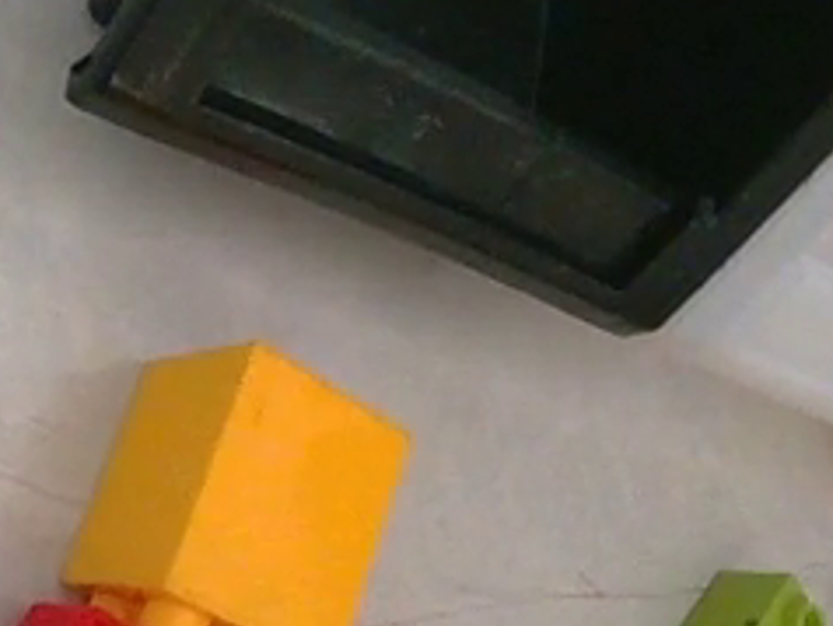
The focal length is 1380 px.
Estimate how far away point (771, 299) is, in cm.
25.4
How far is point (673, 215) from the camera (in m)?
0.236
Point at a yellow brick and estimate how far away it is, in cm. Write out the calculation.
Pixel: (243, 501)
Opposite edges: (106, 458), (369, 563)
Size in pixels = √((369 - 106)² + (563 - 458)²) = 283 px
True size ≈ 4.3 cm
Depth = focal length × true size / size in pixels = 1380 × 4.3 / 283 = 21.0 cm
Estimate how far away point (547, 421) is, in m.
0.275
